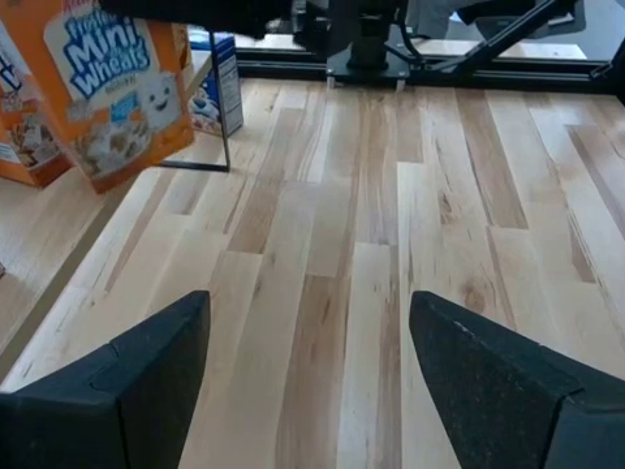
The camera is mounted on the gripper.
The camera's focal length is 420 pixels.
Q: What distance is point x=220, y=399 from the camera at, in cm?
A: The camera sees point x=220, y=399 at a depth of 31.6 cm.
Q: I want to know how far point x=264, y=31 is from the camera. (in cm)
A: Along the camera's viewing axis, point x=264, y=31 is 22.5 cm out.
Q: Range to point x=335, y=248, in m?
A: Measured from the camera, point x=335, y=248 is 0.429 m away.
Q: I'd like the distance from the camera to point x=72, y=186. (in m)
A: The distance between the lens and point x=72, y=186 is 0.260 m.
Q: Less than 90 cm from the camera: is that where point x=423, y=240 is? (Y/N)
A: Y
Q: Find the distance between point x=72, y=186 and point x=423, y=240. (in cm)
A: From point x=72, y=186 to point x=423, y=240 it is 32.4 cm.
